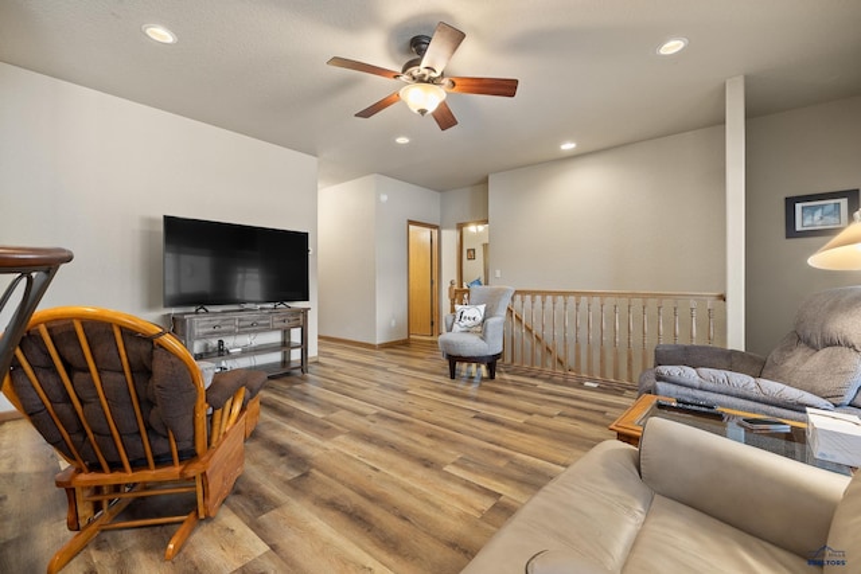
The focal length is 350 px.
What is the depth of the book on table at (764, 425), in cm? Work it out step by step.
Edges: (737, 423), (791, 428)
Real size across the line of sight ~ 22.1 cm
Size in the image = sqrt((791 - 737)**2 + (428 - 423)**2) = 54 px
Distance = focal length * real size / size in the image = 350 * 22.1 / 54 = 143.2 cm
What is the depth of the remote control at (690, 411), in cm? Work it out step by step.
Edges: (657, 403), (723, 415)
Real size across the line of sight ~ 30.7 cm
Size in the image = sqrt((723 - 657)**2 + (415 - 403)**2) = 67 px
Distance = focal length * real size / size in the image = 350 * 30.7 / 67 = 160.4 cm
